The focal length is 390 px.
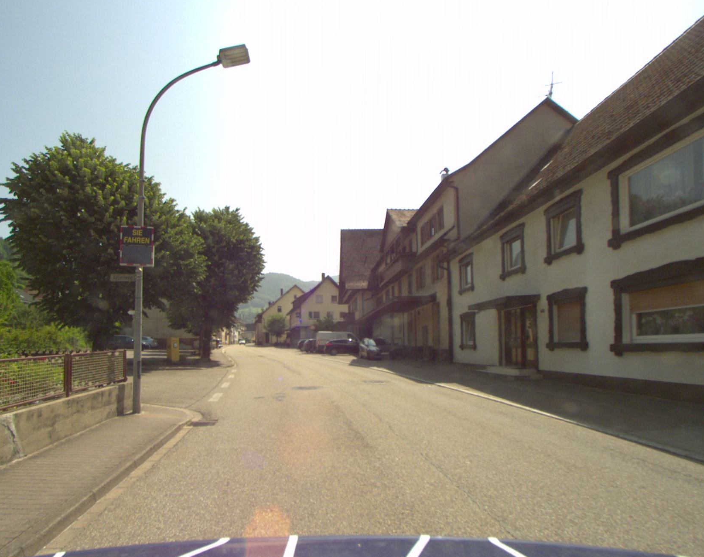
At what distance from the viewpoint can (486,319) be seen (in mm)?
17231

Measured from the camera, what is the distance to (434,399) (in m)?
10.5

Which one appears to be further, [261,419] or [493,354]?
[493,354]

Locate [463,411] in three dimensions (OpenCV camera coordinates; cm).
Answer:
(239, 295, 869)

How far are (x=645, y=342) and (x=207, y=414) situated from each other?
32.6 feet

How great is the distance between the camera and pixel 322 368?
1991 centimetres

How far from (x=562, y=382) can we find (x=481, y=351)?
213 inches

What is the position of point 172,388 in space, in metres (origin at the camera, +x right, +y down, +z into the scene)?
(-5.91, 3.54, 11.61)

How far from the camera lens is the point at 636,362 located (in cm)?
964

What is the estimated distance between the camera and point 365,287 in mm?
42741

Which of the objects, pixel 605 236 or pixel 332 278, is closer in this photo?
pixel 605 236

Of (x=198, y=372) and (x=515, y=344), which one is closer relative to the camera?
(x=515, y=344)

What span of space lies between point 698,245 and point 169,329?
45.4m

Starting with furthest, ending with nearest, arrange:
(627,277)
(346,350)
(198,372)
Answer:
(346,350) > (198,372) > (627,277)

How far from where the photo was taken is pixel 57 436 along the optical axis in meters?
4.69

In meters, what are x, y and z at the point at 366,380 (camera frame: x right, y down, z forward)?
(0.46, 3.88, 14.59)

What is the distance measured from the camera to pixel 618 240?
10.5m

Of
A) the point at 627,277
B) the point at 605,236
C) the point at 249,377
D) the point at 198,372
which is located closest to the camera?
the point at 627,277

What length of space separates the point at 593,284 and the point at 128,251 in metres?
11.3

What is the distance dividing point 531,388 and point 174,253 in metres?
14.5

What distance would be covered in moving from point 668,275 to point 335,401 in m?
7.47

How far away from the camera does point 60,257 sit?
1382 centimetres

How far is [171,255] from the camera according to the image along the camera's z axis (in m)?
16.6
